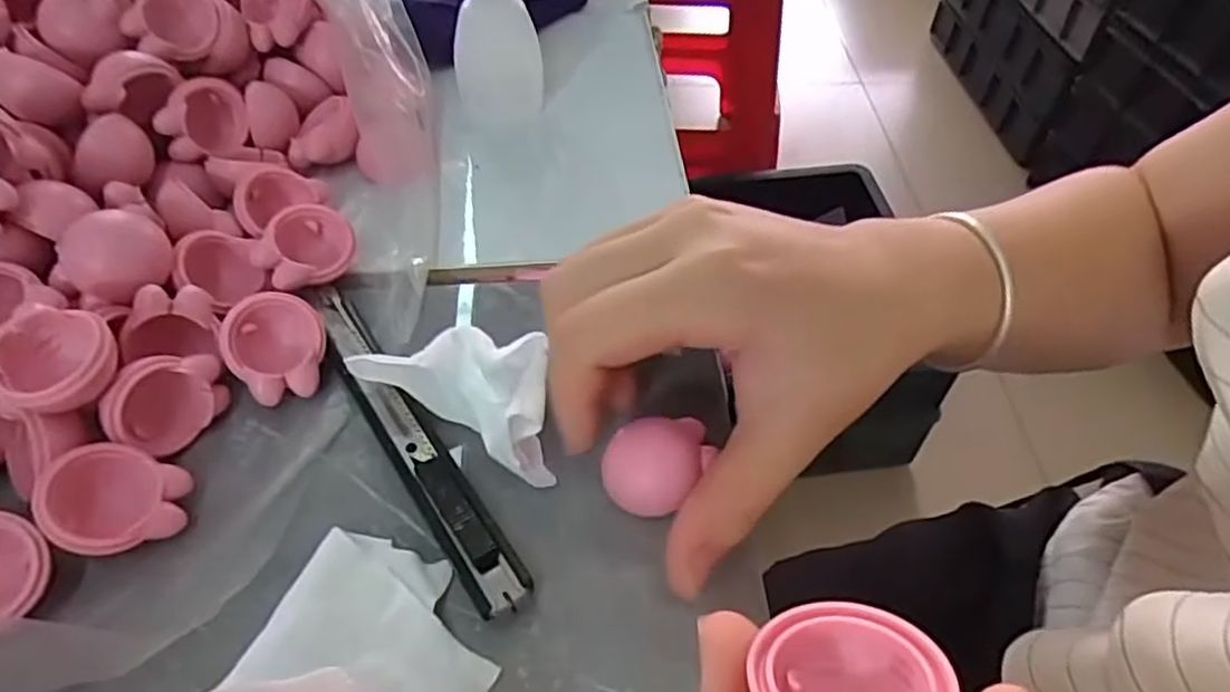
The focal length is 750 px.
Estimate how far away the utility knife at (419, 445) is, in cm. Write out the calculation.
Edge pixels: (325, 287), (513, 611)
Physical size across the line of sight ≈ 11.2 cm
Apparent size = √((513 − 325)² + (611 − 287)²) = 375 px
Distance from the camera = focal length × physical size / apparent size = 750 × 11.2 / 375 = 22.4 cm
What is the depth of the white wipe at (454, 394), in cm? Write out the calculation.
Edge pixels: (349, 356), (556, 483)
Physical size across the line of sight ≈ 7.4 cm
Apparent size = √((556 − 349)² + (483 − 356)²) = 243 px
Distance from the camera = focal length × physical size / apparent size = 750 × 7.4 / 243 = 22.8 cm
